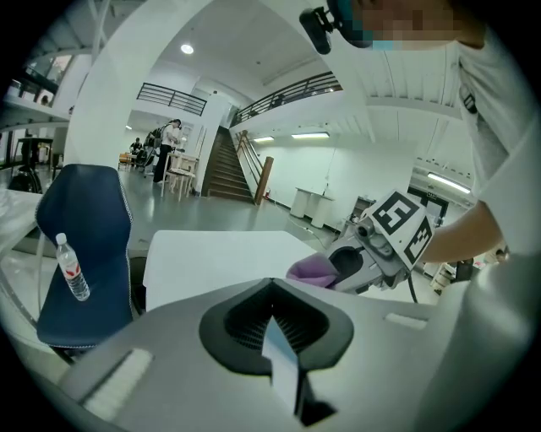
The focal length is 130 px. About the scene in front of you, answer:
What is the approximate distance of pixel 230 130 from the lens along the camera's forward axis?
197.43 inches

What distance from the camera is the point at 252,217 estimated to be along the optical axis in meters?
2.169

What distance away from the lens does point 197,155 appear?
245.9 cm

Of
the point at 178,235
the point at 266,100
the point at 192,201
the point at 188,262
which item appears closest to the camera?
the point at 188,262

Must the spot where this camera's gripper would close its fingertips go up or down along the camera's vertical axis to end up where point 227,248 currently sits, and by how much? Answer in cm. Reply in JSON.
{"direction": "down", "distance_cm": 5.4}

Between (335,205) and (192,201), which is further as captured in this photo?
(335,205)

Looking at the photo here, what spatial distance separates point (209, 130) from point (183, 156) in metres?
0.786

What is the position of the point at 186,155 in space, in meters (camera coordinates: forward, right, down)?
(2.129, -1.662, -1.184)

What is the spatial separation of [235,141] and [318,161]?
342.7 centimetres

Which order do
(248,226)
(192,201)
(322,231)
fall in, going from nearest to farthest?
(248,226), (192,201), (322,231)

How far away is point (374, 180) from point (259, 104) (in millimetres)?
4612

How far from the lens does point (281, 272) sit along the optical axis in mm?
364

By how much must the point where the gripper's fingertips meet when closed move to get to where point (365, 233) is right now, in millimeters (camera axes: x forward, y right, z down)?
(57, 137, -26)

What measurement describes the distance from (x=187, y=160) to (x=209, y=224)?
5.751ft

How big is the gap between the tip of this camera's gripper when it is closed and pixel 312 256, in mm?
103

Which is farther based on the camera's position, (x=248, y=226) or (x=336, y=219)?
(x=336, y=219)

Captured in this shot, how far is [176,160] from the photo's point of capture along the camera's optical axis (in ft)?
6.801

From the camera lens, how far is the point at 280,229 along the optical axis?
2.030 meters

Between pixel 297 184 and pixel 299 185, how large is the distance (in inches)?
2.66

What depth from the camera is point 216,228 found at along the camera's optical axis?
140.5cm

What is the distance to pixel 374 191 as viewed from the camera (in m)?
2.285

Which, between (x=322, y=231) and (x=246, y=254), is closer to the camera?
(x=246, y=254)

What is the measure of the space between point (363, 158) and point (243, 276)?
343.6cm

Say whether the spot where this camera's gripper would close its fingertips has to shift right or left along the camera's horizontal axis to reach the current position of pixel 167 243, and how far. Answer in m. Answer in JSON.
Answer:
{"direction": "left", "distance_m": 0.299}

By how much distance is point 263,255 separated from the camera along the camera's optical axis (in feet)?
1.381

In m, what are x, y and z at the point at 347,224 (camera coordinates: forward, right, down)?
(2.478, 1.630, 0.206)

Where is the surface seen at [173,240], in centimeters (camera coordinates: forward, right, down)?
(32.5, -28.9, 7.5)
